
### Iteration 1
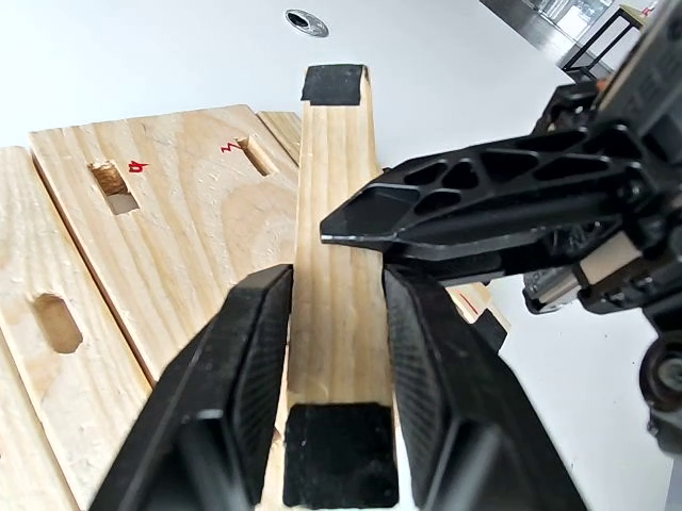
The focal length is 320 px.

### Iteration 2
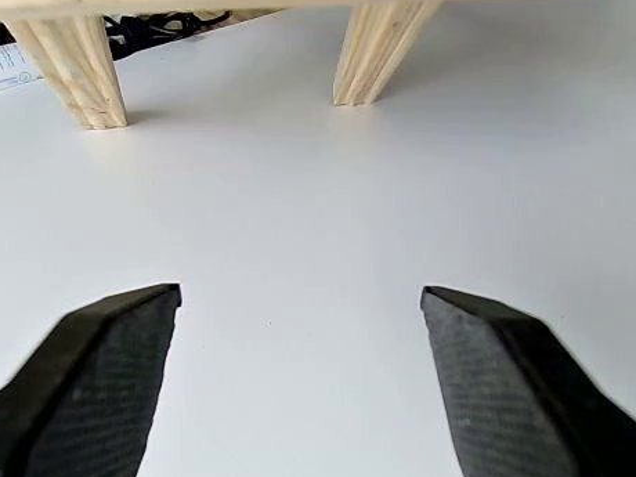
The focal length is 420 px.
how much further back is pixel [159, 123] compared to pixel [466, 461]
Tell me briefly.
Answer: From the camera, pixel [159, 123] is more distant than pixel [466, 461] by 0.297 m.
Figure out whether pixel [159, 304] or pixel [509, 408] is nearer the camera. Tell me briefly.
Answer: In the comparison between pixel [509, 408] and pixel [159, 304], the closer to the camera is pixel [509, 408].
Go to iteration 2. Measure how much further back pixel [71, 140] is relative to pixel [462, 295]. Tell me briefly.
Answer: Pixel [71, 140] is more remote from the camera than pixel [462, 295] by 0.257 m.
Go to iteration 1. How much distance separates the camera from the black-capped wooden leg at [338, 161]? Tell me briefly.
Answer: The range from the camera to the black-capped wooden leg at [338, 161] is 0.122 m.
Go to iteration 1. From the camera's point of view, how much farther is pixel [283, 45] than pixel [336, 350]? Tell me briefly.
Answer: Subtracting the depth of pixel [336, 350] from that of pixel [283, 45] gives 0.284 m.
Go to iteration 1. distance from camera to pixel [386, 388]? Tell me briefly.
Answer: Pixel [386, 388] appears at a camera distance of 0.085 m.
